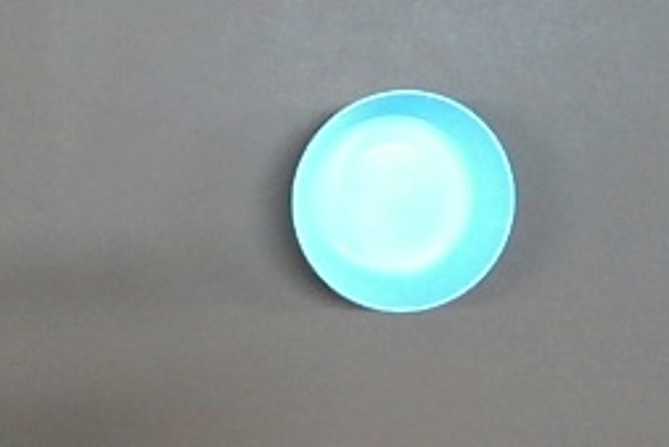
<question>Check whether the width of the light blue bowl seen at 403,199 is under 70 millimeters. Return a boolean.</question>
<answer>False</answer>
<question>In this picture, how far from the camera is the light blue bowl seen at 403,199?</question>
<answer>58.8 centimeters</answer>
